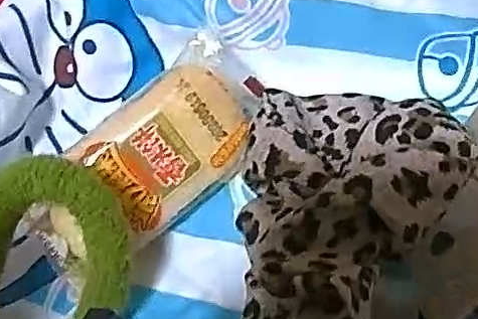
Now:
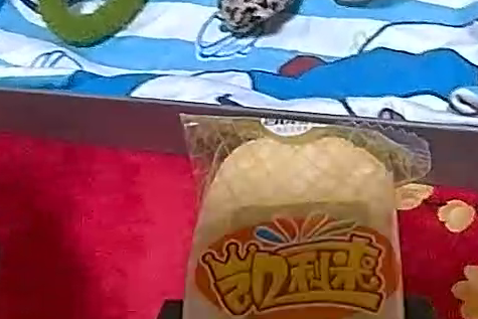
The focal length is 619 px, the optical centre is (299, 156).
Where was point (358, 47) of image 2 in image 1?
out of view
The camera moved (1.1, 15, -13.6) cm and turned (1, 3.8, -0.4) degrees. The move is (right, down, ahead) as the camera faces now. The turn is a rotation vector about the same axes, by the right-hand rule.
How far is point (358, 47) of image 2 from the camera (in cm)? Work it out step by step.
In image 1: out of view, so can't triangulate
Estimated depth ≈ 28.7 cm
